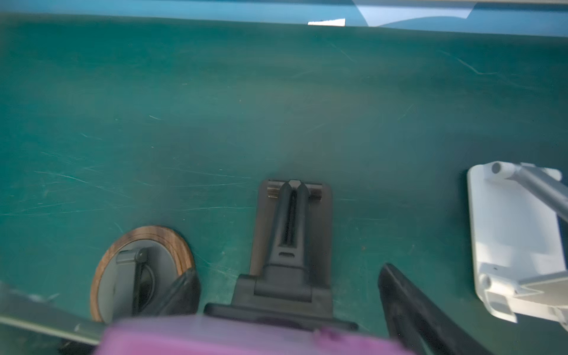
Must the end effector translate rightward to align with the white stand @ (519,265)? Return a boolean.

true

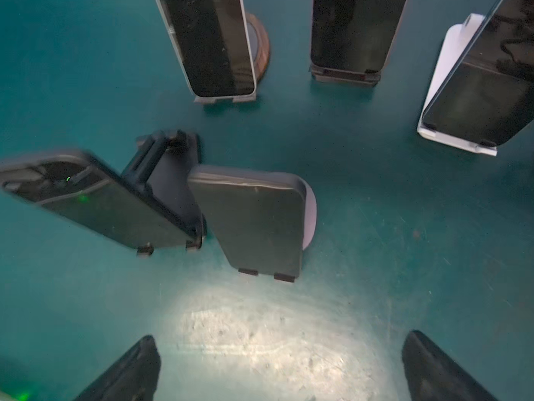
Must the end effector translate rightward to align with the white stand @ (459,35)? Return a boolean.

true

